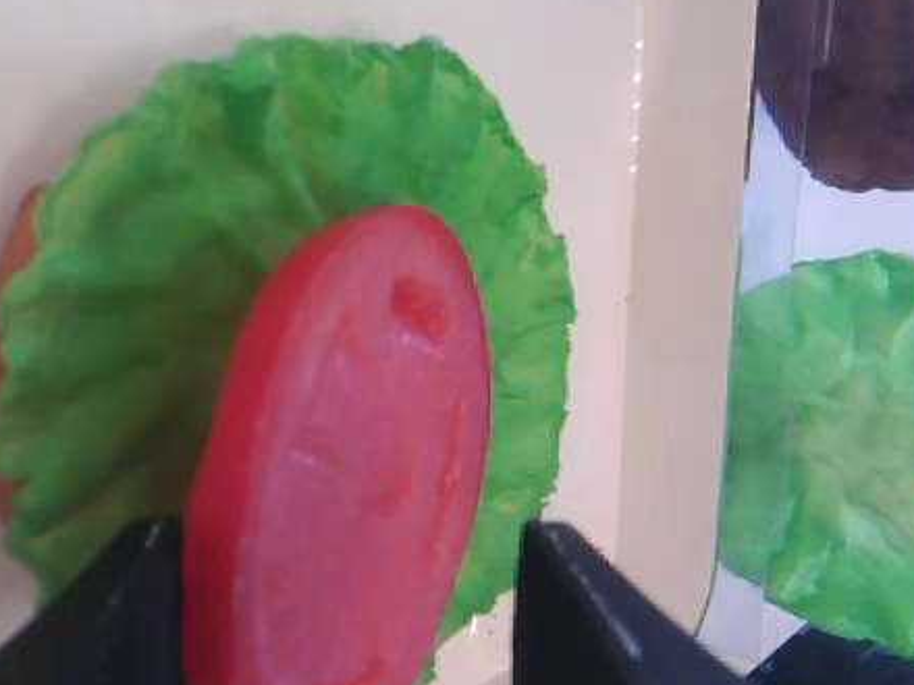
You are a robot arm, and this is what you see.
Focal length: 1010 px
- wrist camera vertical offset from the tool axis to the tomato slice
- up by 0.3 in
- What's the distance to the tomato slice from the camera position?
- 4.8 in
